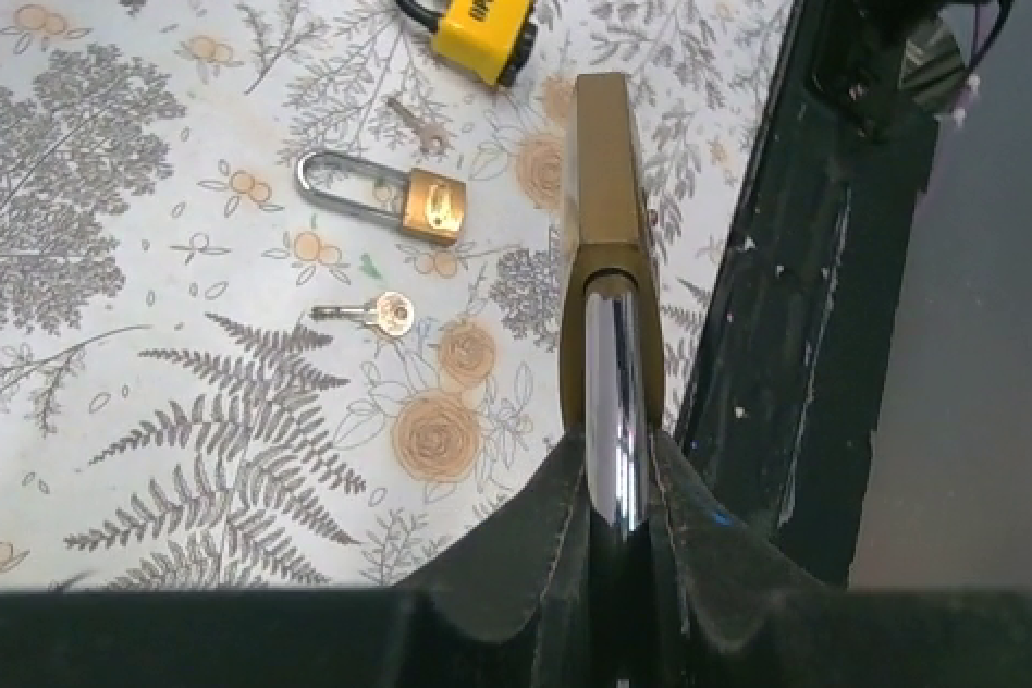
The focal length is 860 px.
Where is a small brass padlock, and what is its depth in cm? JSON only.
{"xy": [432, 214], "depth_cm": 38.4}
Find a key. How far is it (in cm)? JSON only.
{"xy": [388, 312], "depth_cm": 37.5}
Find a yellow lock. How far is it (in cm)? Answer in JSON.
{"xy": [484, 31], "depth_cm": 39.6}
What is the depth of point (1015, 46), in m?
0.679
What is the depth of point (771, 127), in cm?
52.1
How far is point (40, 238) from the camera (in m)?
0.314
